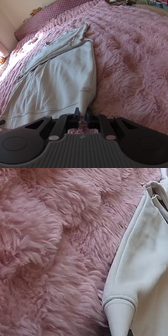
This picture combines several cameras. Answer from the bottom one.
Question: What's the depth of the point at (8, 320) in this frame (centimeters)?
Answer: 10.3 cm or so.

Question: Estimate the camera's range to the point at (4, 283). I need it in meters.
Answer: 0.110 m, roughly.

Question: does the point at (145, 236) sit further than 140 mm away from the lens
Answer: yes

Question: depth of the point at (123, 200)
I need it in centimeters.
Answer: The camera is 25.1 cm from the point at (123, 200).

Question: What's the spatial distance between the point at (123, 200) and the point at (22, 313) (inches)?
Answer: My estimate is 7.5 in.

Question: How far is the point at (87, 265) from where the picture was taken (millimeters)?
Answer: 167 mm or so.

